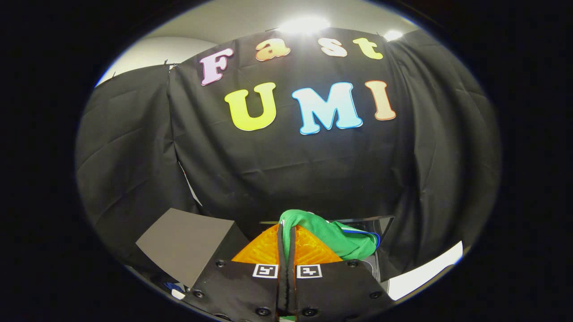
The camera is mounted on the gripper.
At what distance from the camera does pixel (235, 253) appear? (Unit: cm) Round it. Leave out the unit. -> 32
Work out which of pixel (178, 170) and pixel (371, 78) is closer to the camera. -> pixel (371, 78)
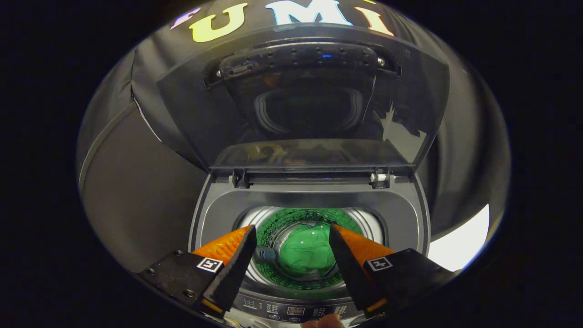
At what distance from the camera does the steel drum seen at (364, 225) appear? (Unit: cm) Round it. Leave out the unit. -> 22
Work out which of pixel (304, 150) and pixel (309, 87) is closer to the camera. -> pixel (309, 87)
